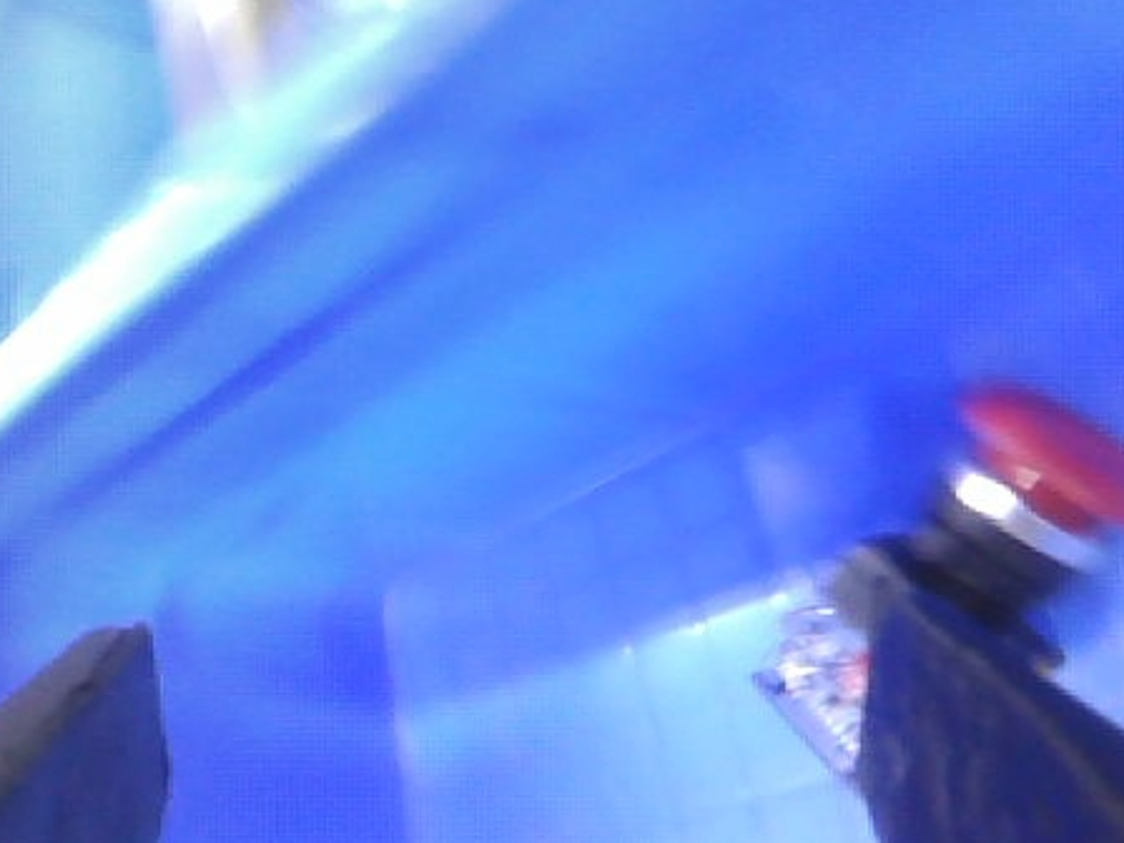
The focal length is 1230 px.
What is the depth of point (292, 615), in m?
0.350
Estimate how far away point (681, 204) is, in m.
0.202
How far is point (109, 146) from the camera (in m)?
0.460
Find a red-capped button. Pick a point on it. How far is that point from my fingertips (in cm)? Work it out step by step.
Where the fingertips would meet: pixel (518, 704), depth: about 11.7 cm
Red-capped button: pixel (1082, 480), depth: about 22.0 cm
Ahead = object depth - fingertip depth = 22.0 - 11.7 = 10.3 cm
Right of the fingertips: about 10.2 cm
Down from the fingertips: about -1.2 cm
Total distance = sqrt(ahead^2 + right^2 + down^2) = sqrt(10.3^2 + 10.2^2 + (-1.2)^2) = 14.5 cm
